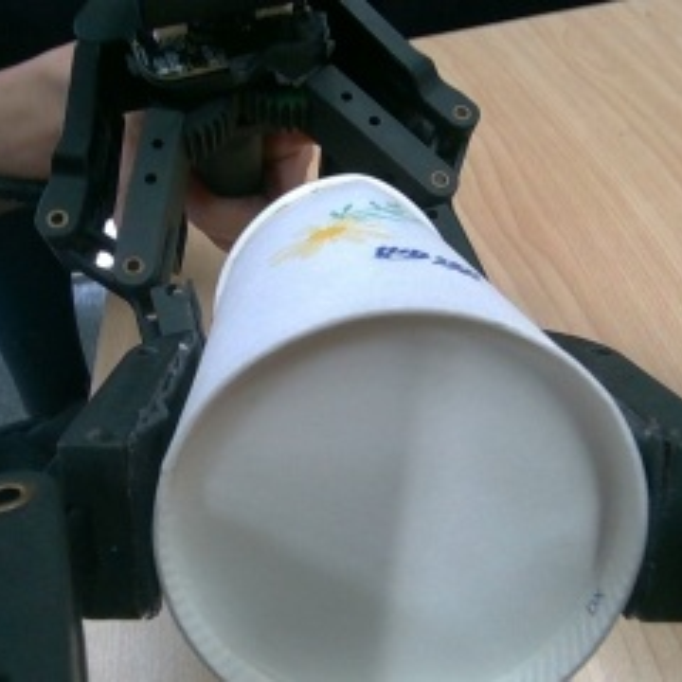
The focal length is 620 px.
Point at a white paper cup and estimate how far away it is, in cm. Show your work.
Location: (402, 518)
Endpoints: (180, 429), (626, 429)
Size in the image = 626 − 180 = 446 px
Actual size ≈ 4.9 cm
Distance from the camera = focal length × actual size / size in the image = 620 × 4.9 / 446 = 6.8 cm
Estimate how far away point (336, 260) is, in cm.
8.0
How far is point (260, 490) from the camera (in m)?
0.069
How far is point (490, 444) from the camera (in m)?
0.069
